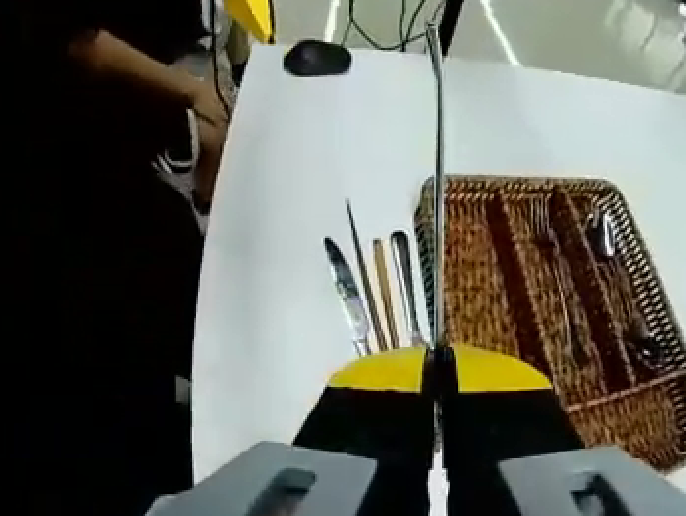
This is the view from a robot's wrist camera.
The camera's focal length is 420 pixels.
Which of the two, the spot at pixel x=669, y=84 or the spot at pixel x=345, y=258, is further from the camera?
The spot at pixel x=669, y=84 is deeper.

Check whether the distance from the camera to the spot at pixel x=415, y=290 exceeds 20 centimetres.
yep

How far from the spot at pixel x=244, y=318 is the spot at pixel x=345, y=258?
That's roughly 11.8 centimetres.

